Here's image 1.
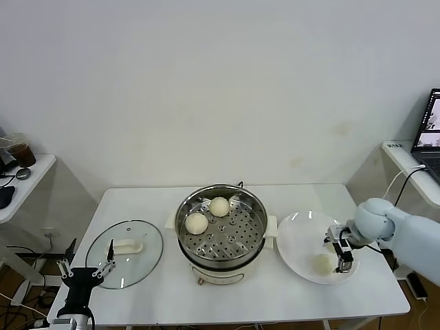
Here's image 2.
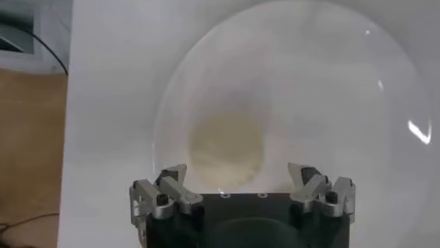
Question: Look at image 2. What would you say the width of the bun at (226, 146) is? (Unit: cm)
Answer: The width across the bun at (226, 146) works out to 7.6 centimetres.

